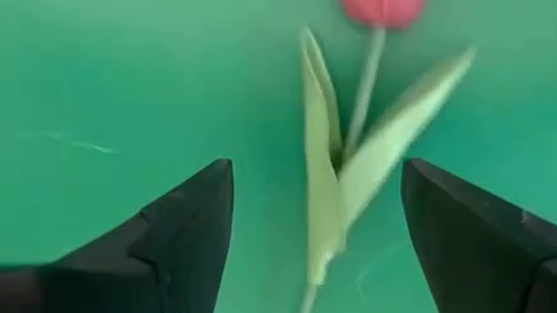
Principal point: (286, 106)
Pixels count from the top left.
- so where's the leaf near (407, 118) relative to the camera? x, y, z please, in mm, axes x right, y down, z forward.
= (50, 7, 171)
